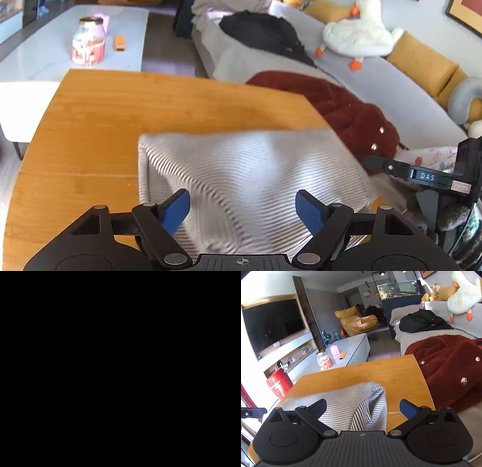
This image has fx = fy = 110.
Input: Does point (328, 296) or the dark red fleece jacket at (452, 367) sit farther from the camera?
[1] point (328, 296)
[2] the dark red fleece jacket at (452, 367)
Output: 1
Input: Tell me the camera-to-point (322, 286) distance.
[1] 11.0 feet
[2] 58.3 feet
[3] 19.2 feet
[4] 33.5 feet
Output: 1
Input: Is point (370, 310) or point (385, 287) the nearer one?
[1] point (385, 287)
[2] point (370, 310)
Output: 1
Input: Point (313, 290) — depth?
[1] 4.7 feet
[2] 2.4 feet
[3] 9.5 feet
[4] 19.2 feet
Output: 3
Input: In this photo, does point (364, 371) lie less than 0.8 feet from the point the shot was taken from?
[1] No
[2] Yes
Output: 1
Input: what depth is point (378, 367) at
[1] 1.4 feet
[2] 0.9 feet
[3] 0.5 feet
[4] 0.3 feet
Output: 1
